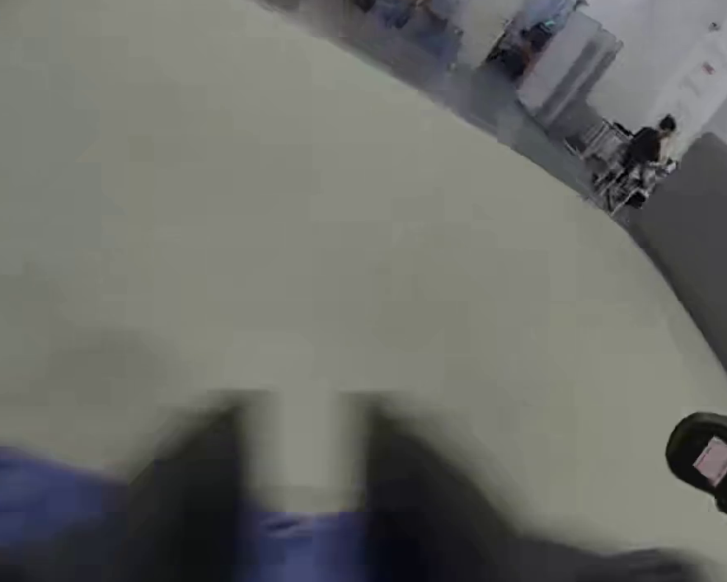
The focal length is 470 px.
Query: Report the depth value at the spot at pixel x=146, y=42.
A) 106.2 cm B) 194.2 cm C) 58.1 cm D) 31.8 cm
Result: C) 58.1 cm
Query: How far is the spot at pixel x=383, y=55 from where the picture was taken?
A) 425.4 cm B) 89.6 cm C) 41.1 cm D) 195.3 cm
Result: A) 425.4 cm
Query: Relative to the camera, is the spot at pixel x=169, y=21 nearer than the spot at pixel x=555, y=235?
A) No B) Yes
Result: B) Yes
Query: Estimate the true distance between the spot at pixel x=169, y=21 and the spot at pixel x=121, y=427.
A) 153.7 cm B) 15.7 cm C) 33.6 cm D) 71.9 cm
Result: D) 71.9 cm
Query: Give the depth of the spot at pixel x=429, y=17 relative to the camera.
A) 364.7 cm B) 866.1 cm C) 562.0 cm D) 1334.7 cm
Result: C) 562.0 cm
